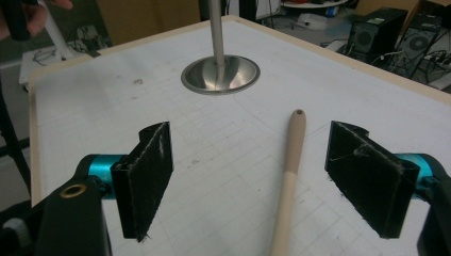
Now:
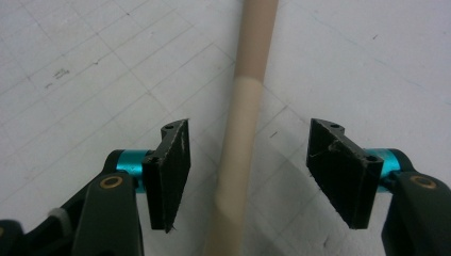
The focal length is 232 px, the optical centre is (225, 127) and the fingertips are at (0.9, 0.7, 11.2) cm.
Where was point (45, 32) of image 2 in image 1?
[186, 142]
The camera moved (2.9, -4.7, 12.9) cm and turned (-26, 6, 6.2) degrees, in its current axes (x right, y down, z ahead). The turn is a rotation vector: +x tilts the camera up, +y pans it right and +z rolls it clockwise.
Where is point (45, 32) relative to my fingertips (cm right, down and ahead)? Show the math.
In image 1: (186, 142)
Lens distortion: small
Corrected for the turn = (186, 142) rotated by (26, -6, -6.2) degrees = (152, 37)
Parallax in x = 152 - 45 = 107 px
Pixels from centre = 152 - 225 = -73 px
Depth = (focal length * move right - pixels from centre * move ahead) / parallax = (232 * 2.9 - (-73) * 12.9) / 107 = (672.8 - (-941.7)) / 107 = 1614.5 / 107 = 15.1 cm
Right of the camera: about -11.9 cm
Down from the camera: about -6.2 cm
Offset = (right, down, depth) - fingertips = (-11.9, -6.2, 15.1) - (0.9, 0.7, 11.2) = (-12.8, -6.9, 3.9) cm
Between the fingers? no
